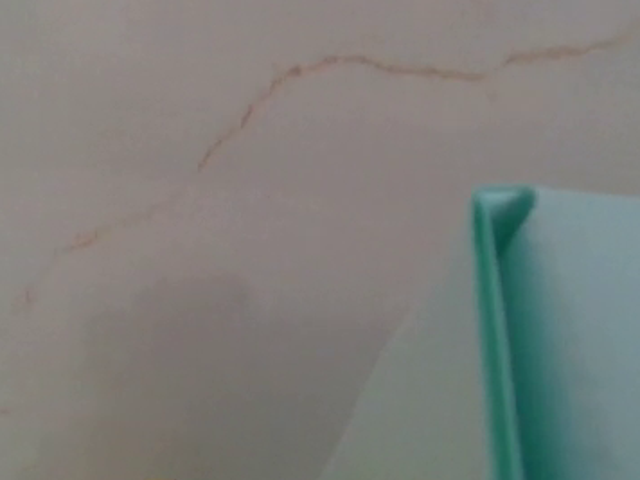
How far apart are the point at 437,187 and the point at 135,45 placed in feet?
0.204

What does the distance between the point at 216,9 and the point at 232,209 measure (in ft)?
0.125

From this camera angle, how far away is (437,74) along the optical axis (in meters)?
0.140

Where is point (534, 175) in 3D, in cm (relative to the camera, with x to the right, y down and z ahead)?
(4.2, -1.3, 14.1)

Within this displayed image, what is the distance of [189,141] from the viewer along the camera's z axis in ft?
0.420

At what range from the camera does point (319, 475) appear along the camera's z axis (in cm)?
12.4

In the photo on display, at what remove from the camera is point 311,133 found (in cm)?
13.3

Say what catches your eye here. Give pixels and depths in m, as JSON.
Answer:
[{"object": "thin brown vein", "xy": [428, 71], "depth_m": 0.140}]

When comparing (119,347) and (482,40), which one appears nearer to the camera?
(119,347)

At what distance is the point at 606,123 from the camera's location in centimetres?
14.6

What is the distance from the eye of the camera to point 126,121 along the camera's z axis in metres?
0.126

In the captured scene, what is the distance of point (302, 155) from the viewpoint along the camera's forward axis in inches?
5.20

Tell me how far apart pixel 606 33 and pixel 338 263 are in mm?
76

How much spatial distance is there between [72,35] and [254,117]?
3.6cm

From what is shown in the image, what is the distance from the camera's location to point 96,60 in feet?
0.415

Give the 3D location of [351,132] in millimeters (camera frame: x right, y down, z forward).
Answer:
(6, -20, 135)
